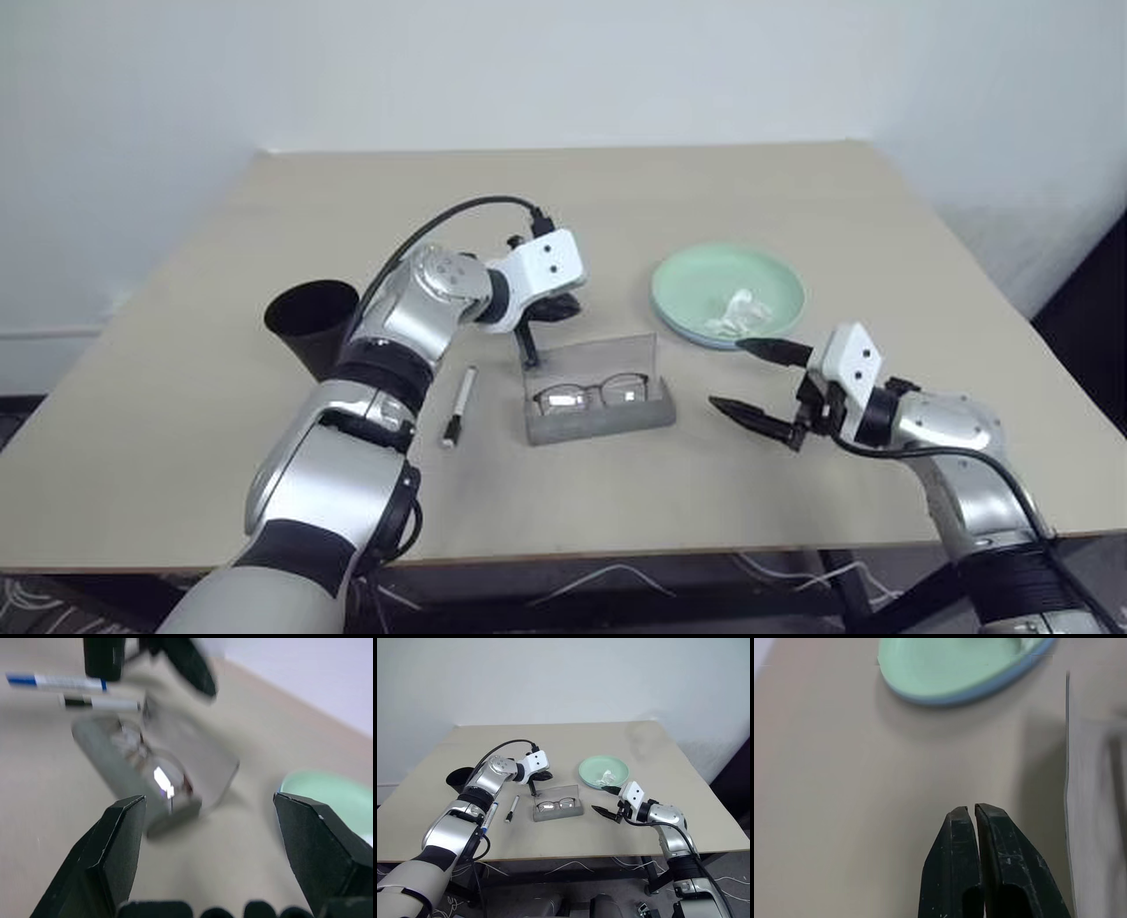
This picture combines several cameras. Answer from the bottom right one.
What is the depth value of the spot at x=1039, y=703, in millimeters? I'd estimate 189 mm.
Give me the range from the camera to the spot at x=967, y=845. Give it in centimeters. Roughly 7.1 cm.
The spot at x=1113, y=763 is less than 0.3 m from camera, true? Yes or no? yes
